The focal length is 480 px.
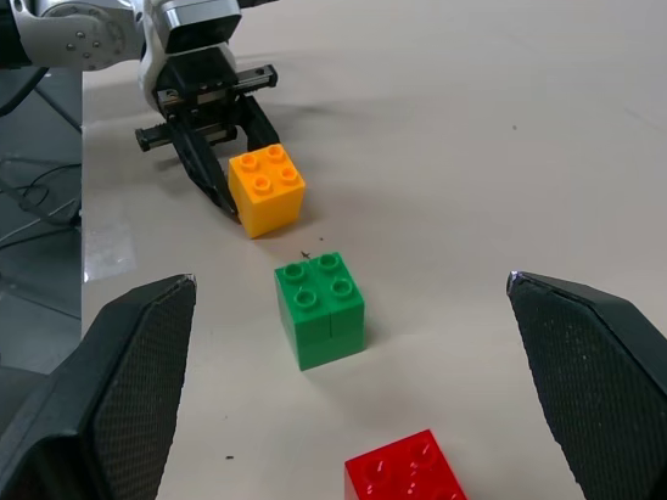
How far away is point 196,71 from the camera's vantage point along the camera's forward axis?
0.273 meters

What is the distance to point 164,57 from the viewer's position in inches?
10.27

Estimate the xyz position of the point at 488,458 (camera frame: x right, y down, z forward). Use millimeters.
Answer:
(56, 75, 178)

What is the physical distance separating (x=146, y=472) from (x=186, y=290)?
0.105ft

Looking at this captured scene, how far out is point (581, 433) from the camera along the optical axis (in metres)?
0.080

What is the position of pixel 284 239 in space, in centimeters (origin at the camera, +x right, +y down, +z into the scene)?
(-2.7, -0.6, 26.5)

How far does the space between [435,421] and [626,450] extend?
0.422 ft

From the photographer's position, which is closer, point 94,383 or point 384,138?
point 94,383

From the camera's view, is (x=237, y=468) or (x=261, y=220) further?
(x=261, y=220)

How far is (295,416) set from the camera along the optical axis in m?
0.196

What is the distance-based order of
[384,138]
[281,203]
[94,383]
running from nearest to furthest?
[94,383] → [281,203] → [384,138]

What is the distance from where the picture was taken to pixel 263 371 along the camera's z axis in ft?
0.692

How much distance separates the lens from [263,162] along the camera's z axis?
248 mm

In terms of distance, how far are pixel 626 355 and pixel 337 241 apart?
198mm

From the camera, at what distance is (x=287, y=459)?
0.603ft

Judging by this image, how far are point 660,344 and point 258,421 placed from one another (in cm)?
15.6

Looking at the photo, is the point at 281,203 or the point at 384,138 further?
the point at 384,138

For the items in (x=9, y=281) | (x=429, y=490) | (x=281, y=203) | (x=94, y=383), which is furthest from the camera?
(x=9, y=281)

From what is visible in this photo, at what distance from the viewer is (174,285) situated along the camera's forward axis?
3.36 inches

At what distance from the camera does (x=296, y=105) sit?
0.364m

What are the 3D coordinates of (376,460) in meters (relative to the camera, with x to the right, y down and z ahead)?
(0.013, 0.065, 0.151)

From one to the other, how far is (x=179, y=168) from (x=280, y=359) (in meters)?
0.163

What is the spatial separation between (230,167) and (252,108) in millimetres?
69
